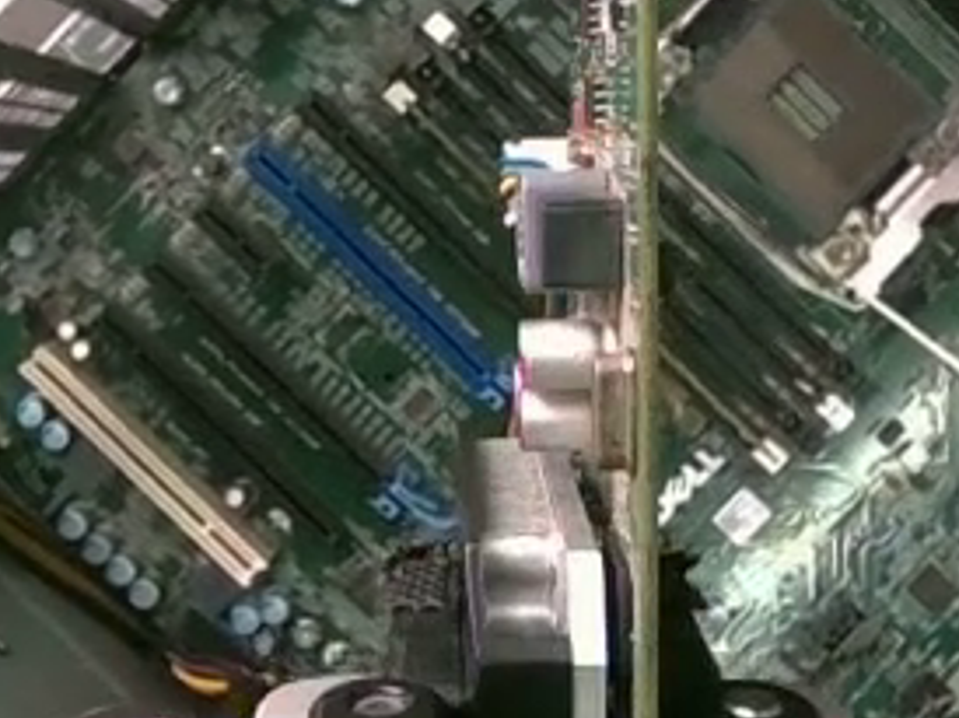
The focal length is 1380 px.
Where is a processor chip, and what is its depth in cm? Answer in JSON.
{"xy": [824, 120], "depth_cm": 38.3}
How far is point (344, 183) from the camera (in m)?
0.383
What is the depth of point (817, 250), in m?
0.382
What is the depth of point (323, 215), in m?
0.374
